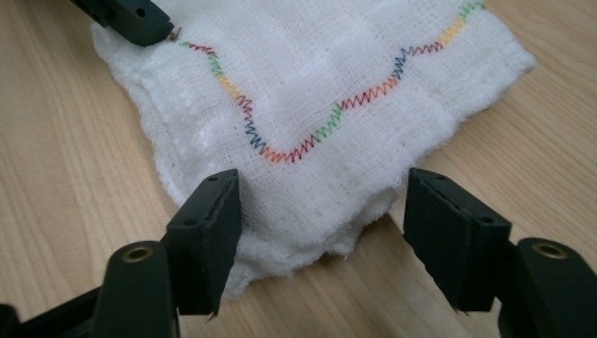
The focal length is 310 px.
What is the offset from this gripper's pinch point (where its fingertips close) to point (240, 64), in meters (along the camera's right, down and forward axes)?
(-0.030, -0.047, 0.001)

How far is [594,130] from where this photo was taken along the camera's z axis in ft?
0.425

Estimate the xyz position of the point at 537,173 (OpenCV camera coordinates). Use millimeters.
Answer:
(95, 2, 120)

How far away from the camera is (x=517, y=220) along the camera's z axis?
112 mm

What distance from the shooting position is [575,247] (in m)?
0.109

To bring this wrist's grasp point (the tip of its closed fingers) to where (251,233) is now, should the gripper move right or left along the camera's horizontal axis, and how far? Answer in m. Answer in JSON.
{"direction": "left", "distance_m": 0.023}

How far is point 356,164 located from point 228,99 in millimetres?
50

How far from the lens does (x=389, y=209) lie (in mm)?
102

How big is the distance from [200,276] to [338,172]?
0.177ft

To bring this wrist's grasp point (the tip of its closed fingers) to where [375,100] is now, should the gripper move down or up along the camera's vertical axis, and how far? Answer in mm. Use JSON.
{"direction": "up", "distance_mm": 32}

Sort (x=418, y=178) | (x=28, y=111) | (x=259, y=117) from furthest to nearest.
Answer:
(x=28, y=111), (x=259, y=117), (x=418, y=178)

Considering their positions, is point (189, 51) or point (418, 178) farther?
point (189, 51)

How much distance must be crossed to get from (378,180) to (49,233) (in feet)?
0.375

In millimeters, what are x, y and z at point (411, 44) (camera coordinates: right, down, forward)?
(42, -46, 110)

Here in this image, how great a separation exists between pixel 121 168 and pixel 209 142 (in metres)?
0.041

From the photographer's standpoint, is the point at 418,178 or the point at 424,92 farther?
the point at 424,92

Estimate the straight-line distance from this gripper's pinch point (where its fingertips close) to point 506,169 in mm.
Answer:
75

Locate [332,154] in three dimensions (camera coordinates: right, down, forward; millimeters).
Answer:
(12, -5, 101)

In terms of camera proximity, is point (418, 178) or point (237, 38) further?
point (237, 38)

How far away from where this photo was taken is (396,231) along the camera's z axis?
11.0cm

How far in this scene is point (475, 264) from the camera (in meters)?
0.066

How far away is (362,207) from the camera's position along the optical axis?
9.9cm

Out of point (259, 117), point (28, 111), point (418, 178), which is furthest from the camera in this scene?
point (28, 111)

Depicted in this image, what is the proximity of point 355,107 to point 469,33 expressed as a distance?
0.053 meters

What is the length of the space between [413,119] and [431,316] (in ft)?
0.214

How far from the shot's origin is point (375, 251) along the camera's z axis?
10.7cm

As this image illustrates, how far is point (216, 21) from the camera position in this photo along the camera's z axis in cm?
12.1
